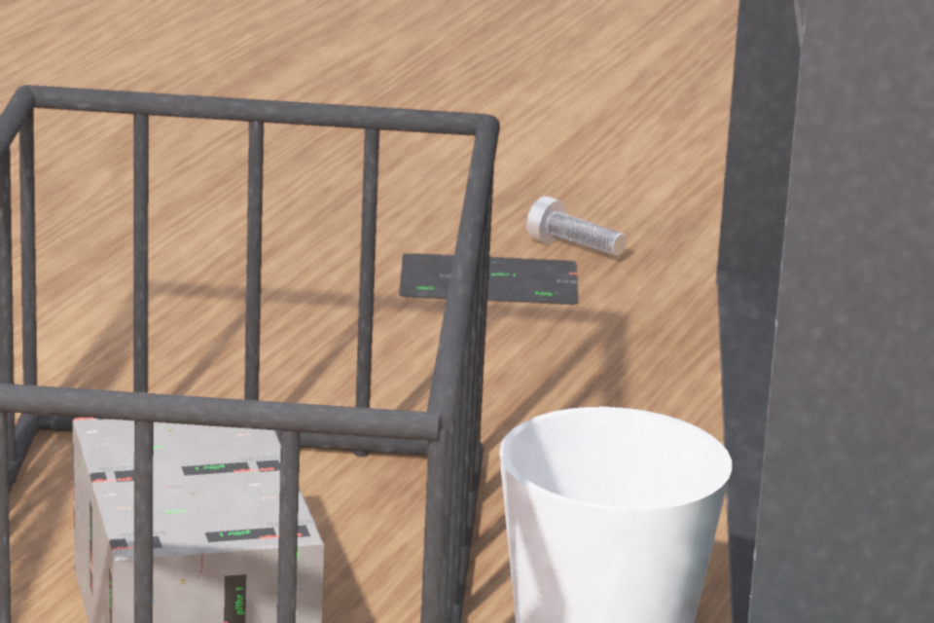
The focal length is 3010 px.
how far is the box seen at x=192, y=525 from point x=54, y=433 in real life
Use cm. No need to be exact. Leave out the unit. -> 23
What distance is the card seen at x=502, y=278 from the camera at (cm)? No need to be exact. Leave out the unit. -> 146
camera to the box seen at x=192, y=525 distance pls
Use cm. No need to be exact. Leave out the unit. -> 107
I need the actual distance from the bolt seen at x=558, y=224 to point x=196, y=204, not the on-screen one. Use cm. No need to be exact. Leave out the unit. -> 19
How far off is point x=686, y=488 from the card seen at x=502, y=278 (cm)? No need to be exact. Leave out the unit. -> 37
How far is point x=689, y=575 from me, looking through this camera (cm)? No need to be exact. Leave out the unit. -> 107
